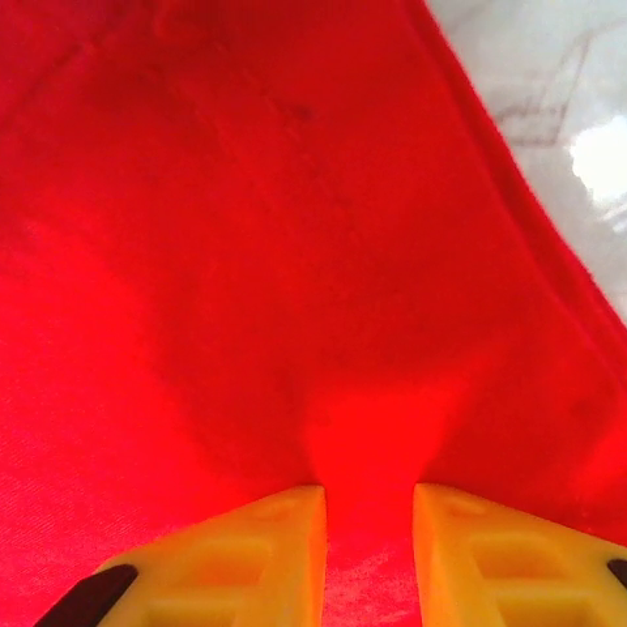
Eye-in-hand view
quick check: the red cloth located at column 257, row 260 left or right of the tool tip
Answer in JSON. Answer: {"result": "left"}
